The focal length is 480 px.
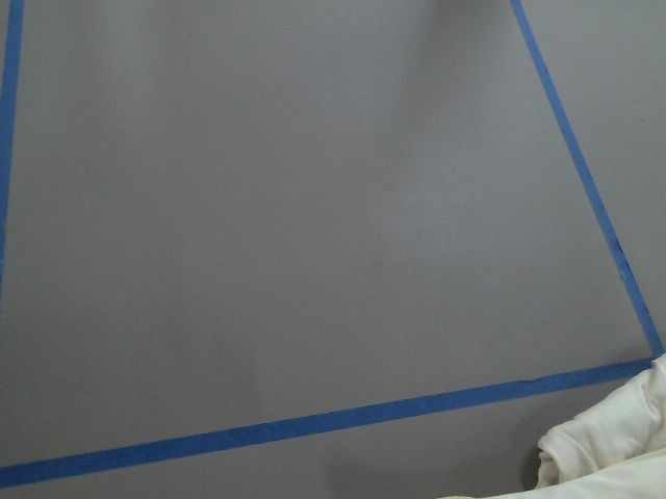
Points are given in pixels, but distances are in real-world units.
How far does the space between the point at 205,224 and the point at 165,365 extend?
0.291 ft

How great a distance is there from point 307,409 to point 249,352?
0.046 m

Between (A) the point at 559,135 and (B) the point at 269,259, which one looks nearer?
(B) the point at 269,259

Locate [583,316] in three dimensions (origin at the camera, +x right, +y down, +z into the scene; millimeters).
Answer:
(164, 42, 318)

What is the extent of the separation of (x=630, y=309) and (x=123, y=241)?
331 mm

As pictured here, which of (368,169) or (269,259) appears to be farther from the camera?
(368,169)

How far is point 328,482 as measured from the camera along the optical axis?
25.8cm

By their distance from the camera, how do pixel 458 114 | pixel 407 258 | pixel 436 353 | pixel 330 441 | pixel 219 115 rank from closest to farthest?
pixel 330 441 < pixel 436 353 < pixel 407 258 < pixel 219 115 < pixel 458 114

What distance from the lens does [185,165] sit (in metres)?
0.317

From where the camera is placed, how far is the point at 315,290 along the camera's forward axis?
0.298 m

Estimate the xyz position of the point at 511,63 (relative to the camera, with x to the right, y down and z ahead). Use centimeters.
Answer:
(14.5, -15.4, 39.4)

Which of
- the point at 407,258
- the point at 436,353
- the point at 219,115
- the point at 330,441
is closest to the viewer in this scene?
the point at 330,441

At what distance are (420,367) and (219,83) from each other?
9.40 inches

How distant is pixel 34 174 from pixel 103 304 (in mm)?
98

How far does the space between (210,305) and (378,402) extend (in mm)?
113

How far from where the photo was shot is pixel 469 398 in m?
0.287

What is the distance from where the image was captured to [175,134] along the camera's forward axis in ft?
1.066

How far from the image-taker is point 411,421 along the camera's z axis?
10.91 inches

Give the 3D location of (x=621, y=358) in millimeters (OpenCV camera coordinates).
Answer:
(185, 68, 311)

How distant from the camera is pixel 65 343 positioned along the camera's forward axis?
0.266 metres

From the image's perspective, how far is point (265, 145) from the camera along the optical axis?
332 mm

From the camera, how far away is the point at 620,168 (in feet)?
1.214

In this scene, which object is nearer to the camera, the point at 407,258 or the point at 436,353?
the point at 436,353
